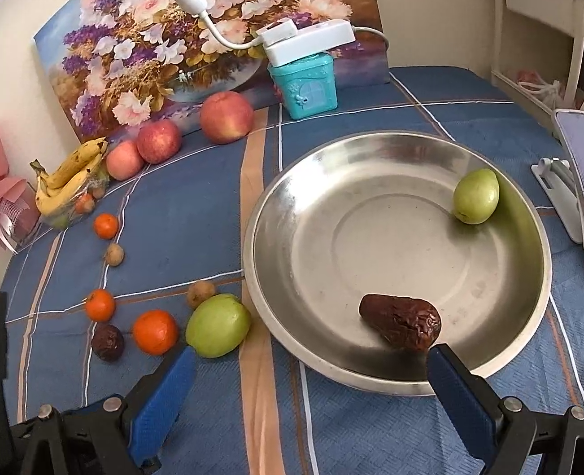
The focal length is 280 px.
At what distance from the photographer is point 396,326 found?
0.476 feet

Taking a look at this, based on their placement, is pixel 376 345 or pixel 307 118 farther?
pixel 307 118

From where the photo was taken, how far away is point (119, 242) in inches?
12.24

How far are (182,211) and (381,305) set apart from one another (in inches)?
9.41

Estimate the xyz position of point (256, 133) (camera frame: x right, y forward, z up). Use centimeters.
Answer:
(-4.9, 35.9, 14.3)

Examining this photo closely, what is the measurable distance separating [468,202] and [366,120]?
0.19 metres

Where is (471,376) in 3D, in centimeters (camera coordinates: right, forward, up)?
(5.9, 6.8, -4.4)

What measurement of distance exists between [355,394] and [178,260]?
0.20 m

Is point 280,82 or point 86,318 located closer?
point 86,318

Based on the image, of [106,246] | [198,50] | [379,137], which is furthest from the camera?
[198,50]

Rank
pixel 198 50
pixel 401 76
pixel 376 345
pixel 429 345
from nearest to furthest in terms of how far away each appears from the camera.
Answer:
pixel 429 345
pixel 376 345
pixel 198 50
pixel 401 76

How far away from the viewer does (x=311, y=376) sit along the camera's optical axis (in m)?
0.16

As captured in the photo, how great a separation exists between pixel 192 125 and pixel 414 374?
475 mm

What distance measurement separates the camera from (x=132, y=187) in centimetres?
38.2

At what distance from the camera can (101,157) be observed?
40.5 centimetres

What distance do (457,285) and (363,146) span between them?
0.15m

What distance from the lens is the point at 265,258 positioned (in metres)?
0.20

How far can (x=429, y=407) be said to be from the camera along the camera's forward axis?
12.8 centimetres

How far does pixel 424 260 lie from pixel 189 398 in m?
0.21

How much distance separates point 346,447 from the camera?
0.417 ft

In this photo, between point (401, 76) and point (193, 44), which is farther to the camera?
point (401, 76)

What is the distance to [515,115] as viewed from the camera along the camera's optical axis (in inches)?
10.97

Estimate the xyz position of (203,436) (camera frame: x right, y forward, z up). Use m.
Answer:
(-0.066, 0.151, -0.138)
